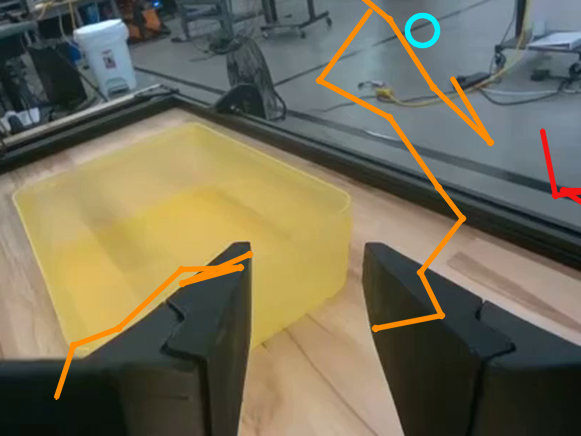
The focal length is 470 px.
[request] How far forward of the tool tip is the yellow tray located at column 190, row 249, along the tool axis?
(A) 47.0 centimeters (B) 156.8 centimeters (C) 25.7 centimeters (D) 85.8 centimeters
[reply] C
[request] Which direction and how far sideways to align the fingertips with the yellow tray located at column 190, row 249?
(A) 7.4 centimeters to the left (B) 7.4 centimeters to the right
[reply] A
